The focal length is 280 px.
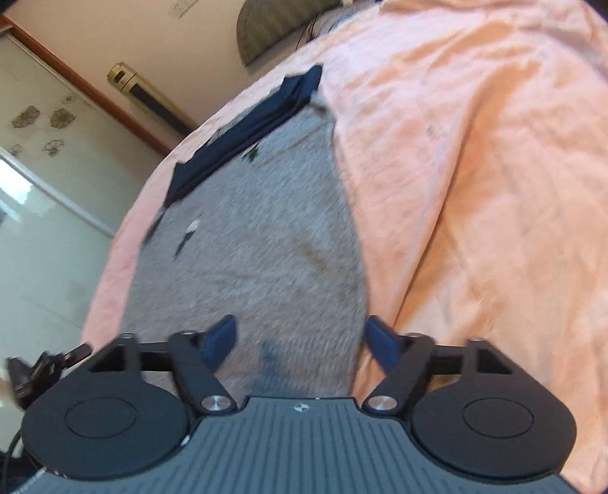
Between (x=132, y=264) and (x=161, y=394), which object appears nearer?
(x=161, y=394)

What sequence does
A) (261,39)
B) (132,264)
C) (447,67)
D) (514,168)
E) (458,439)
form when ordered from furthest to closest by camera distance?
1. (261,39)
2. (132,264)
3. (447,67)
4. (514,168)
5. (458,439)

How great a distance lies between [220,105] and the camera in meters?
1.40

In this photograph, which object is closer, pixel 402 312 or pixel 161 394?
pixel 161 394

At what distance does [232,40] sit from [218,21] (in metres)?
0.14

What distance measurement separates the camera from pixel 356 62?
1.106 feet

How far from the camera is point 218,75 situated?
1.26 meters

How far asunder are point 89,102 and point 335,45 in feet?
5.19

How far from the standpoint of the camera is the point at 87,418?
4.0 centimetres

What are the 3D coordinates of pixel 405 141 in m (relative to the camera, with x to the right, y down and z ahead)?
(0.082, -0.087, 0.196)

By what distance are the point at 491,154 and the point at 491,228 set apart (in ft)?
0.18

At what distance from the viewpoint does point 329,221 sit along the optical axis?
0.21 meters

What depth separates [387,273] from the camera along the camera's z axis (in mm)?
156

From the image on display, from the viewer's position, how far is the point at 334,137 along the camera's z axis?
0.860ft

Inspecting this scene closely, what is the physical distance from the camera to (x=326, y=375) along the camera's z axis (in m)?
0.14

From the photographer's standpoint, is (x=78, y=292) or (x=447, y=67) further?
(x=78, y=292)

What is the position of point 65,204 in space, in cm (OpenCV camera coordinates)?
(-98.4, -20.9, 87.3)

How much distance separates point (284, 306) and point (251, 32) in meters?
1.47

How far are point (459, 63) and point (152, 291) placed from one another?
46.9 cm

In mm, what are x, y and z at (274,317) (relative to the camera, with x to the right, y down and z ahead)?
(-18, 44, 194)

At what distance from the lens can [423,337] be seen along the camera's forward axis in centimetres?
9.1

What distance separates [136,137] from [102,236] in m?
0.80

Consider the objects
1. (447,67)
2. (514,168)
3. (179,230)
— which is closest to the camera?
(514,168)
